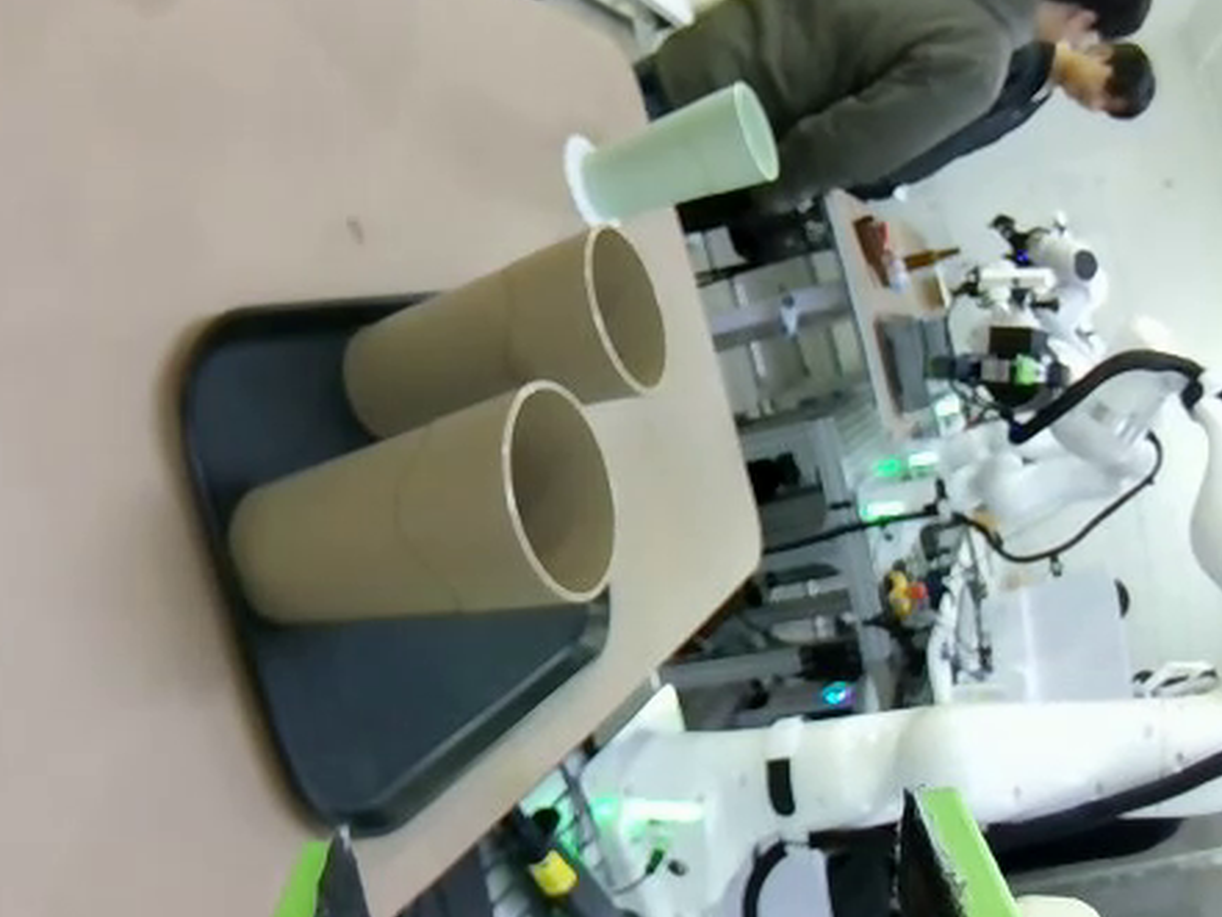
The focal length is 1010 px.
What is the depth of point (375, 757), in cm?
45.3
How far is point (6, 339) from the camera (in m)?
0.344
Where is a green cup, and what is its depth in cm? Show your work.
Position in the image: (705, 150)
Opposite edges: (659, 120), (685, 199)
Span in pixels = √((685 - 659)² + (199 - 120)²) = 83 px
Real span ≈ 6.6 cm
Depth = focal length · real span / span in pixels = 1010 · 6.6 / 83 = 80.3 cm
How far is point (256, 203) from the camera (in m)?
0.475
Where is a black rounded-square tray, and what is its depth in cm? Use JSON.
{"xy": [378, 707], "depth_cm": 46.4}
